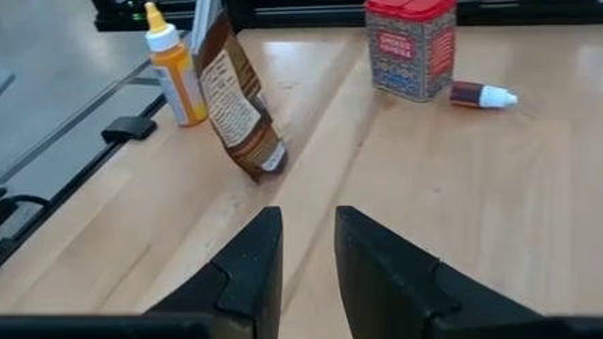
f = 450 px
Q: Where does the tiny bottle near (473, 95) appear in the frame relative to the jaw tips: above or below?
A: Above.
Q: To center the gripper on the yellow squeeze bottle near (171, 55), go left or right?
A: Left.
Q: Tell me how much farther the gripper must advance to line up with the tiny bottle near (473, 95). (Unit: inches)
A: 9.9 in.
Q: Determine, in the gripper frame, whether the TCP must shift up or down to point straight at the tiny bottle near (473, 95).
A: Down.
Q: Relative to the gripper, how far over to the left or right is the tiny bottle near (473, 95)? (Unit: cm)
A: Right by 15.7 cm.
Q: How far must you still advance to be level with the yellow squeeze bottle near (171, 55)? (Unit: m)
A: 0.306 m.
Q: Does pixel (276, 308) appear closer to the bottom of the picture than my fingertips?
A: Yes.
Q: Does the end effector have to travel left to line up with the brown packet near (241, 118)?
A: Yes.
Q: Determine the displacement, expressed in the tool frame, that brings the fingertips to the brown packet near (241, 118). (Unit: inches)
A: Left by 1.1 in / down by 1.5 in / forward by 8.5 in.
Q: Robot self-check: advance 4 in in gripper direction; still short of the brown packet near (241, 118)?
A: Yes.
